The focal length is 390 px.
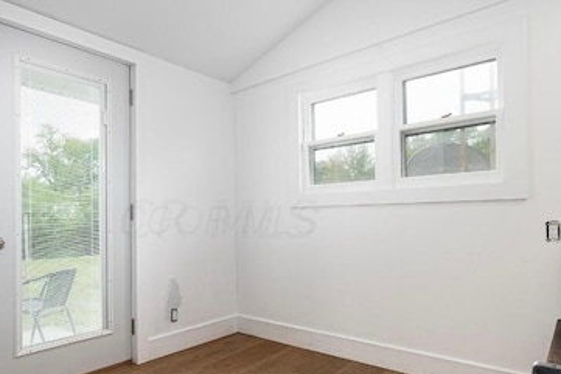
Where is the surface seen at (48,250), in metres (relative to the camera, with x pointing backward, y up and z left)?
(-2.26, -0.41, 1.50)

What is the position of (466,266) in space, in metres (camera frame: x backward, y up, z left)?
(-2.56, -0.50, -1.10)

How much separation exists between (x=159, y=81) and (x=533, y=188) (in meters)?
2.59

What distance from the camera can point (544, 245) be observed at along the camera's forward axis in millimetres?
2369

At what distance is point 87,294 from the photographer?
96.4 inches

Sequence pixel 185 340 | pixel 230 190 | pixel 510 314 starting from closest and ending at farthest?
pixel 510 314, pixel 185 340, pixel 230 190

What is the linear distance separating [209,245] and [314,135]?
1309mm

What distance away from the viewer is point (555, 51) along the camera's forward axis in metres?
2.43

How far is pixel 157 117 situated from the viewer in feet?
9.92

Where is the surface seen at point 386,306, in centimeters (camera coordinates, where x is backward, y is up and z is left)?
(-280, -85, -70)

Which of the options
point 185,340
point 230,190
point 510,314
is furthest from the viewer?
point 230,190

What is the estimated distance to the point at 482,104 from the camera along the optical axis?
2.65 metres

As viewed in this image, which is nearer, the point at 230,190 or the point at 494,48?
the point at 494,48

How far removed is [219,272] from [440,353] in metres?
1.81

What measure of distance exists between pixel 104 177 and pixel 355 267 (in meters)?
1.95

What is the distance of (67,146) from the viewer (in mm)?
2415

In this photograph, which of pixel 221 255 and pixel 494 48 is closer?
pixel 494 48

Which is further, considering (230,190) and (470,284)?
(230,190)

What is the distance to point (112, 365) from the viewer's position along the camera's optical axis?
254 centimetres

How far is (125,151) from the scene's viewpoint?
2.78 meters

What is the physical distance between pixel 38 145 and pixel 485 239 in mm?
2800

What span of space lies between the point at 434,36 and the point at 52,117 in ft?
8.26

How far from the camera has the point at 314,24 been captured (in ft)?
10.7
